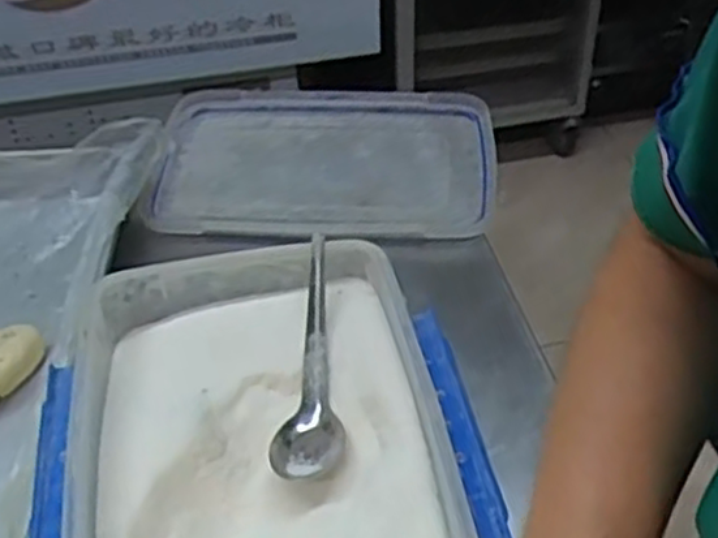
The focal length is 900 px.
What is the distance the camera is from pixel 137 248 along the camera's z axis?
766 mm

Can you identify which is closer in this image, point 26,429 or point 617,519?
point 617,519

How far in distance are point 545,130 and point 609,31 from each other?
0.963ft

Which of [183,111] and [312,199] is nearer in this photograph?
[312,199]

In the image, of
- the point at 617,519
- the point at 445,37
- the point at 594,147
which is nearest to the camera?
the point at 617,519

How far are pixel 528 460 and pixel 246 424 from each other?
188 millimetres

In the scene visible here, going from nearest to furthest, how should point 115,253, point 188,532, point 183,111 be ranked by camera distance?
point 188,532 → point 115,253 → point 183,111

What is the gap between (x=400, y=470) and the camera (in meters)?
0.53

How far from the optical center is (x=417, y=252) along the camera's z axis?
0.77 m

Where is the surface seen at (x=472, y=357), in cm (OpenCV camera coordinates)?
(8.4, 6.6, 67.1)

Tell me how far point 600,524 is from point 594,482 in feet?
0.06

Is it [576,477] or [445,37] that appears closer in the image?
[576,477]

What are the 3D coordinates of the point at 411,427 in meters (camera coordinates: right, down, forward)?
(0.031, 0.095, 0.538)

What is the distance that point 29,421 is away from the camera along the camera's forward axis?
0.63 meters

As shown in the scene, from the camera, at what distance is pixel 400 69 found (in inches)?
76.96

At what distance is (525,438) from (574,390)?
21.2 cm

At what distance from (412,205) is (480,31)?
1563 millimetres

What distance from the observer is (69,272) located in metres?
0.75

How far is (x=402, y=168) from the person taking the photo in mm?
857

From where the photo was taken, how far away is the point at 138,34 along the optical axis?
228.6 centimetres

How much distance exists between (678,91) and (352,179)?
1.565ft

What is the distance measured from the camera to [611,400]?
39.5cm

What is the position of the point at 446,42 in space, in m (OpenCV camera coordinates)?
(0.213, -0.552, 2.205)
